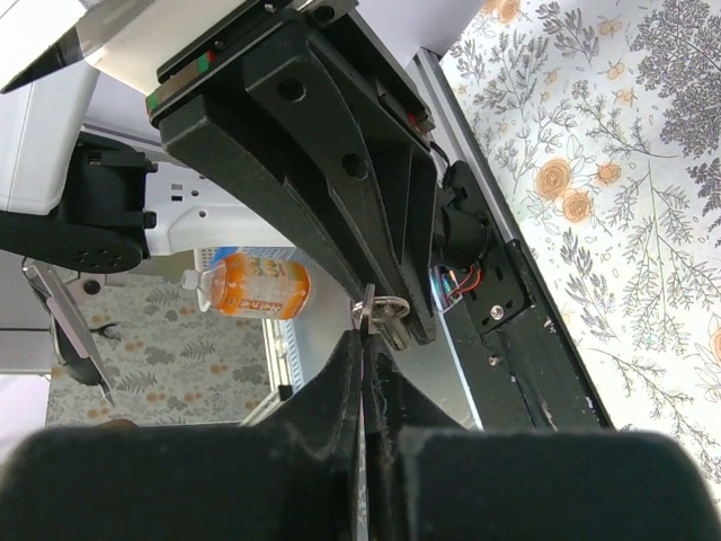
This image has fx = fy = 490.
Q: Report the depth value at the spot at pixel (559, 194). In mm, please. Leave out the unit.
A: 463
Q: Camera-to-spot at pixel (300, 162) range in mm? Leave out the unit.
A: 173
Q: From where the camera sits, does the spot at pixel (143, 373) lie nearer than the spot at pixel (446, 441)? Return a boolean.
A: false
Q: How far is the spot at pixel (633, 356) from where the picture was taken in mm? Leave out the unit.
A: 385
